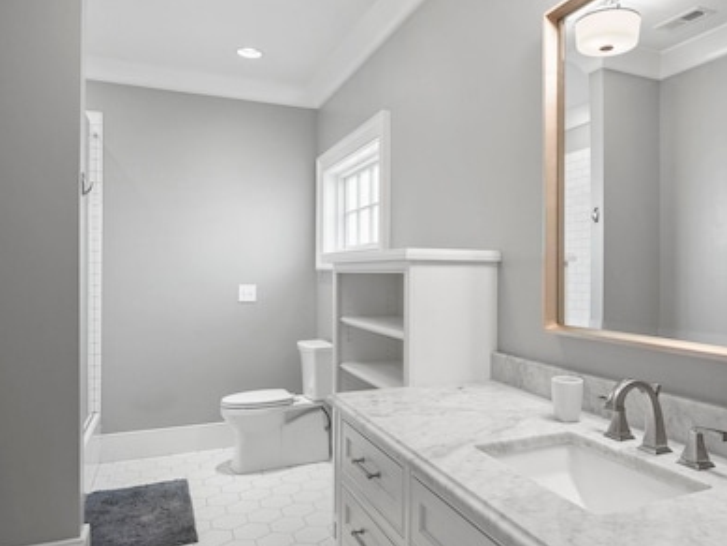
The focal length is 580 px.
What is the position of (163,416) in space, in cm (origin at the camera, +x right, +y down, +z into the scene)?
(-130, 95, 399)

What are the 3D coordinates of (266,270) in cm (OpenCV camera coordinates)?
(-68, -2, 429)

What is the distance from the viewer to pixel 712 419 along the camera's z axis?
1.15 m

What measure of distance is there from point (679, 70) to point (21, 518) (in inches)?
106

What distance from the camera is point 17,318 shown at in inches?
93.8

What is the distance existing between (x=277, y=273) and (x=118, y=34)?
1.78 meters

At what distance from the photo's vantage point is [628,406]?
4.53 feet

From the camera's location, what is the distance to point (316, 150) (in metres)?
4.39

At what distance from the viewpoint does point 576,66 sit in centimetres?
161

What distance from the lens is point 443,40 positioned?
7.97 ft

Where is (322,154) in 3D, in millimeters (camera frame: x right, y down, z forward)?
(-277, -844, 4200)

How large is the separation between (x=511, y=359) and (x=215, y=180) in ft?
9.48

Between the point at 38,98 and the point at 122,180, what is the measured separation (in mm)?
1569

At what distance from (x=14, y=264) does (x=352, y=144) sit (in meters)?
1.87

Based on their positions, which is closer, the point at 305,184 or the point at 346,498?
the point at 346,498

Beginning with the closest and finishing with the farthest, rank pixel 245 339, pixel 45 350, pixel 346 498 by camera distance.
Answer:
pixel 346 498 → pixel 45 350 → pixel 245 339

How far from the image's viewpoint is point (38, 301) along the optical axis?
2408 mm

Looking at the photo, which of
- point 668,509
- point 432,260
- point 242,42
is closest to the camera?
point 668,509

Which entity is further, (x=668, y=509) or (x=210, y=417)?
(x=210, y=417)

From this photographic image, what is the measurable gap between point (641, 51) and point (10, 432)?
8.31ft

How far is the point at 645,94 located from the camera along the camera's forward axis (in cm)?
137

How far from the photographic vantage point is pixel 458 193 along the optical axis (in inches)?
90.8

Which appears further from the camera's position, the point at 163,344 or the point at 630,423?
the point at 163,344
